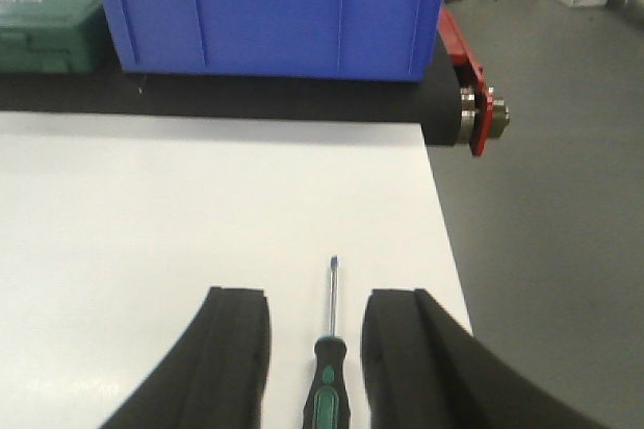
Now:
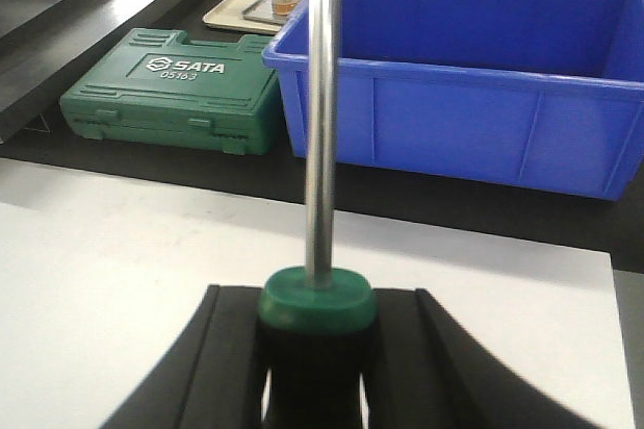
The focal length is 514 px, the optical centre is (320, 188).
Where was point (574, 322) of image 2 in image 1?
[393, 170]
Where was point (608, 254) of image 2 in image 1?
[419, 125]
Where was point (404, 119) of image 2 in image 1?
[227, 14]
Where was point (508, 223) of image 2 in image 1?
[334, 111]
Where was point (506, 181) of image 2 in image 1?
[328, 74]
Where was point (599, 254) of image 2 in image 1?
[412, 127]
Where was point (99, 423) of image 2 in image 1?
out of view
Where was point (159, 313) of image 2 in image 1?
out of view
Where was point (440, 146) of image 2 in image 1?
[265, 42]
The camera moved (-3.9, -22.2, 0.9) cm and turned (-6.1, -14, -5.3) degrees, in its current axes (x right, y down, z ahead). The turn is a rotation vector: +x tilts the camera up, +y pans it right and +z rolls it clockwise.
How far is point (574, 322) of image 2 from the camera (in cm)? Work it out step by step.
Match in image 1: (393, 170)
Lens distortion: small
With the camera's turn undone = (393, 170) rotated by (6.1, 14, 5.3) degrees = (534, 125)
Disparity in y = 125 - 322 = -197 px
Pixels from centre = 125 - 188 = -63 px
Depth = (focal length * move down - pixels from centre * move ahead) / disparity = (514 * (-22.2) - (-63) * 0.9) / (-197) = (-11410.8 - (-56.7)) / (-197) = -11354.1 / (-197) = 57.6 cm
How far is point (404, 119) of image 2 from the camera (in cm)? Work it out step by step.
Match in image 1: (227, 14)
Lens distortion: small
With the camera's turn undone = (227, 14) rotated by (6.1, 14, 5.3) degrees = (372, -50)
Disparity in y = -50 - 119 = -169 px
Pixels from centre = -50 - 188 = -238 px
Depth = (focal length * move down - pixels from centre * move ahead) / disparity = (514 * (-22.2) - (-238) * 0.9) / (-169) = (-11410.8 - (-214.2)) / (-169) = -11196.6 / (-169) = 66.3 cm
